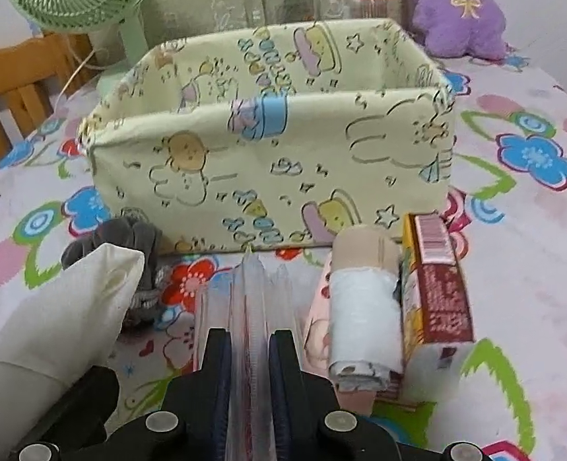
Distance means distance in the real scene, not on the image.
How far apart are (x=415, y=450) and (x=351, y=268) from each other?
0.125m

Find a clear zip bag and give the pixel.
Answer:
(248, 297)

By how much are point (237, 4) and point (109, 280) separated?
0.602 m

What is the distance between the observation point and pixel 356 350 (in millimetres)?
156

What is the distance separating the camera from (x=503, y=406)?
152mm

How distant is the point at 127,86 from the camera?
0.242 meters

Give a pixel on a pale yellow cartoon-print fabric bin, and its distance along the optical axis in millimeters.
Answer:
[270, 145], 194 millimeters

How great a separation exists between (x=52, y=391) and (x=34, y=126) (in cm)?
80.4

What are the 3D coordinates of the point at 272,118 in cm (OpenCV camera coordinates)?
(-0.5, -5.1, 18.2)

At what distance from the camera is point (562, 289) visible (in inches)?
7.58

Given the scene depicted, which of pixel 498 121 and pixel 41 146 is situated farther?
pixel 41 146

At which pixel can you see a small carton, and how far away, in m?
(438, 304), 0.142 m

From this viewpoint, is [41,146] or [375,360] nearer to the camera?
[375,360]

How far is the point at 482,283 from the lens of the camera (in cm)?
20.7

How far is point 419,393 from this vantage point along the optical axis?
153mm

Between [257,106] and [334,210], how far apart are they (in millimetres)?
73

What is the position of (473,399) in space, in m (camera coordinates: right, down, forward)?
(0.088, 0.075, 0.159)

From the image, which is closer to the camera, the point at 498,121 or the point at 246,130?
the point at 246,130

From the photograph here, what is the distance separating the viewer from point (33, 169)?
0.386 m
